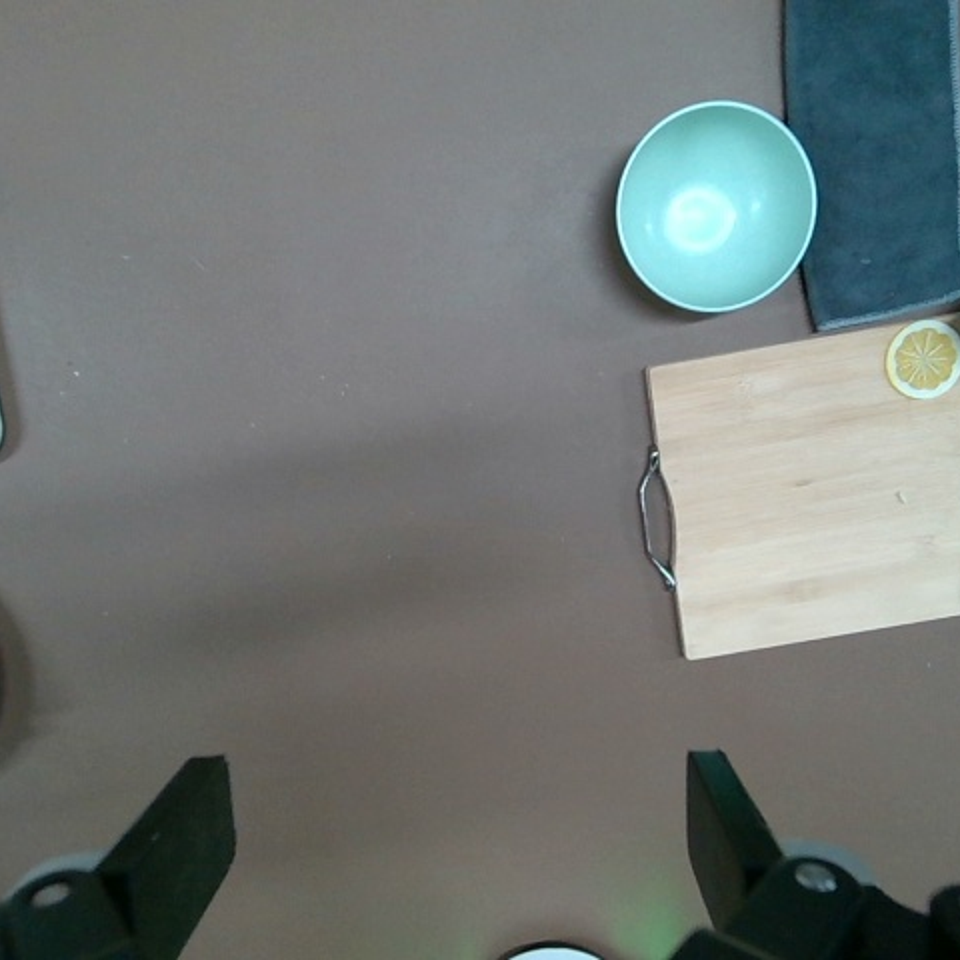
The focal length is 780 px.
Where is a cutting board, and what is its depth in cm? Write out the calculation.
Location: (821, 489)
Edges: (858, 332), (900, 623)
Span in the image = √((900 - 858)² + (623 - 332)²) = 294 px
Physical span ≈ 23.3 cm
Depth = focal length · physical span / span in the image = 780 · 23.3 / 294 = 61.8 cm
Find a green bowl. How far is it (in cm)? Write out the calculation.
Location: (715, 205)
Edges: (716, 103), (716, 311)
Span in the image = 311 - 103 = 208 px
Physical span ≈ 13.4 cm
Depth = focal length · physical span / span in the image = 780 · 13.4 / 208 = 50.2 cm
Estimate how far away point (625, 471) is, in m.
0.593
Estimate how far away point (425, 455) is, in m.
0.588
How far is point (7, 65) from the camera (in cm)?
53.0
